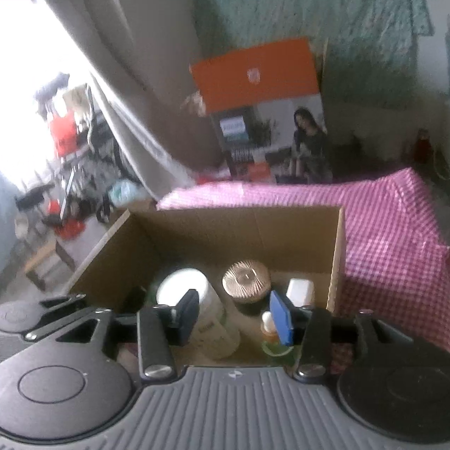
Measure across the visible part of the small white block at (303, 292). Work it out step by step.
Actual size ≈ 3.2 cm
Edges: (286, 292), (315, 293)
Size in the image = √((315 - 286)² + (293 - 292)²) = 29 px
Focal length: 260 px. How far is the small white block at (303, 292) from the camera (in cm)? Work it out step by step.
Depth = focal length × actual size / size in the image = 260 × 3.2 / 29 = 28.7 cm
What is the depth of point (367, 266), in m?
0.309
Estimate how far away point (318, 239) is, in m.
0.283
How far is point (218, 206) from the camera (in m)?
0.309
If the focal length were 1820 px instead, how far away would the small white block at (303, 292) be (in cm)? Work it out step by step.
Depth = focal length × actual size / size in the image = 1820 × 3.2 / 29 = 200.8 cm
